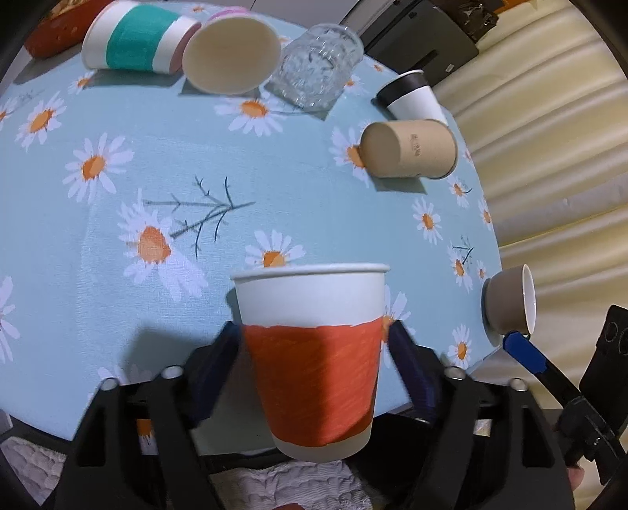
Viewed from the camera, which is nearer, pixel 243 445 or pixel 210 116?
pixel 243 445

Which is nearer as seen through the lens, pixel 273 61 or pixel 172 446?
pixel 172 446

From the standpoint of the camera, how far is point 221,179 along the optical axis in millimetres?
143

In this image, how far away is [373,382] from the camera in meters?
0.10

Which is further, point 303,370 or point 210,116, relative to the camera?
point 210,116

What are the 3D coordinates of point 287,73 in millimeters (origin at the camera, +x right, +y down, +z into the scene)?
(-24, -166, 164)

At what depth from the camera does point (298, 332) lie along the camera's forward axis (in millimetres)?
84

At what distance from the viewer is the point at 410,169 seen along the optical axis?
0.632ft

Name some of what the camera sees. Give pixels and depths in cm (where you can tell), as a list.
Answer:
- teal-banded cup (137,40)
- black-and-white cup (413,97): 21.9 cm
- cream cup (231,54)
- toppled glass (317,66)
- daisy tablecloth (117,130)
- kraft cup (407,149): 17.4 cm

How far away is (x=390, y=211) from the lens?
21.6cm

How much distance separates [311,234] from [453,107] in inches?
45.30

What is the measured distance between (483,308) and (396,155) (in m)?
0.25

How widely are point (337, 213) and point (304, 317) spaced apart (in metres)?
0.12

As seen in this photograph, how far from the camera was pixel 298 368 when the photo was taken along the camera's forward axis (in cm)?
8.4

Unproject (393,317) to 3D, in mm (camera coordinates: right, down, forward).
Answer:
(64, 46, 189)

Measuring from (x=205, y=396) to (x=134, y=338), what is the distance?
66 millimetres

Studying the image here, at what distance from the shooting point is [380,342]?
0.328 ft

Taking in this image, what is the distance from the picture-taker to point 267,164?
16.3cm
